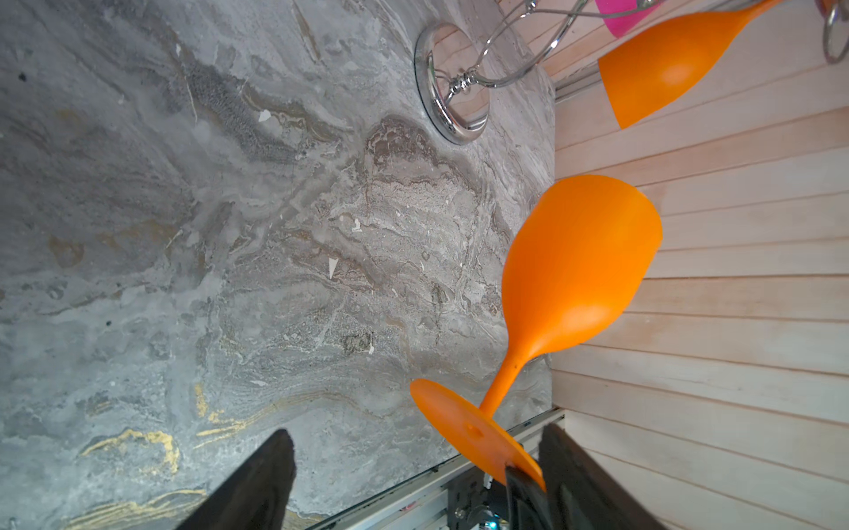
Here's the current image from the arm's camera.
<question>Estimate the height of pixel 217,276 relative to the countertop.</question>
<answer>0.0 centimeters.</answer>
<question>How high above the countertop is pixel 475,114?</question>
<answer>2.1 centimeters.</answer>
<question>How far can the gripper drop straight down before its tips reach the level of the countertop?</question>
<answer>19.4 centimeters.</answer>
